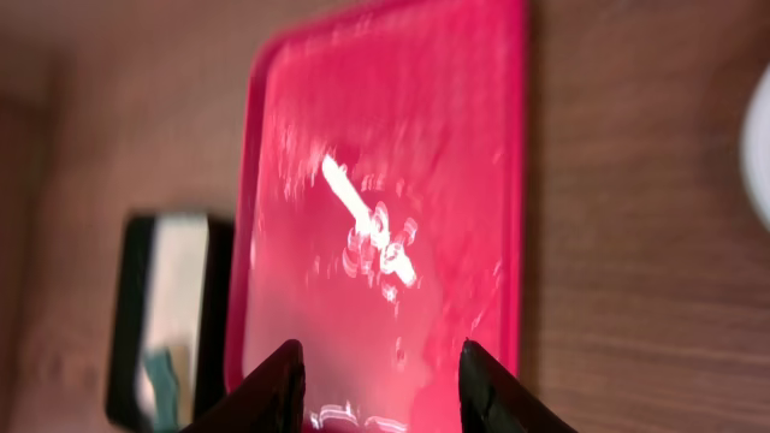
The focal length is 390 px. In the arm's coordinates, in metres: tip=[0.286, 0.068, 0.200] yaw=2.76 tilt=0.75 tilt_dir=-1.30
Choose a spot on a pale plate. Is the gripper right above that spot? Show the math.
Pale plate: at (760, 143)
Spot straight below the gripper: (531, 302)
Error right in the image ~ 0.128 m
Error up in the image ~ 0.092 m
Image right, in the arm's axes = (cos(yaw), sin(yaw)) = (cos(2.76), sin(2.76)) = (-0.928, 0.372)
Image up, in the arm's axes = (-sin(yaw), cos(yaw)) = (-0.372, -0.928)
Move = error right * image right + error up * image up = 0.128 * (-0.928, 0.372) + 0.092 * (-0.372, -0.928) = (-0.153, -0.038) m
New position = tip + move = (0.286, 0.068) + (-0.153, -0.038) = (0.133, 0.030) m
Distance to move = sqrt((-0.153)**2 + (-0.038)**2) = 0.158 m
Lined up (within 0.02 m)? 0.158 >= 0.02, so no
